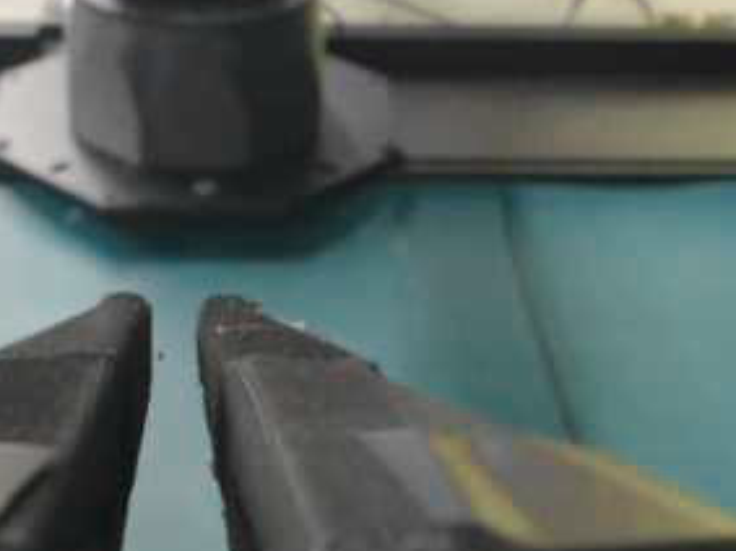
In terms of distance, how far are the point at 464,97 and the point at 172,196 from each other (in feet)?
0.599

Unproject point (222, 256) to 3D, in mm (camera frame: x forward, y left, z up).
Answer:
(652, 56, 8)

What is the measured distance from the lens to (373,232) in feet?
2.213

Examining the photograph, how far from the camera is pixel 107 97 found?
0.653m

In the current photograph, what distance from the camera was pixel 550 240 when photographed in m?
0.678

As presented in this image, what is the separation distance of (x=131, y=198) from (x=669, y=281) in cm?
20.8

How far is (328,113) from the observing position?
28.41 inches

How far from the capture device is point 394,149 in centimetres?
70.1

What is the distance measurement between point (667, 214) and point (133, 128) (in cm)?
22.0

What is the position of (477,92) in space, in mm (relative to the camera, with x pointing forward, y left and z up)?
(788, -50, 85)

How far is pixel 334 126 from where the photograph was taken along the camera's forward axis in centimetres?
71.0

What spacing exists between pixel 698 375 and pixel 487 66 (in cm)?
24.7

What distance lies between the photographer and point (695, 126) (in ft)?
2.522

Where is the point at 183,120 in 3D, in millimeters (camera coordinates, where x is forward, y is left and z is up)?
(645, 71, 59)

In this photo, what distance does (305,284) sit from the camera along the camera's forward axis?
2.096 feet

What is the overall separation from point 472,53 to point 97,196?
229mm

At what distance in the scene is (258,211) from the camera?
65.3 cm
